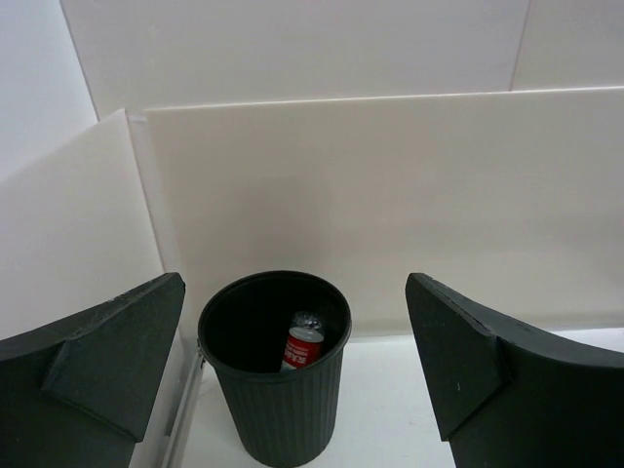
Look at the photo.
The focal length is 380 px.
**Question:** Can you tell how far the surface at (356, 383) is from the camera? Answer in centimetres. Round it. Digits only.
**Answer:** 80

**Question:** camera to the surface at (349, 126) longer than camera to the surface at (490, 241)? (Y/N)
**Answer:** N

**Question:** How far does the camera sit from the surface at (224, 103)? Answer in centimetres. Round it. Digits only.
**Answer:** 66

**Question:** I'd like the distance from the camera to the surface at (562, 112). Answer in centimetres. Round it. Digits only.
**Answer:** 68

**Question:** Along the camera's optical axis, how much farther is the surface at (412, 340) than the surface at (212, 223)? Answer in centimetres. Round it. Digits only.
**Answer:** 13

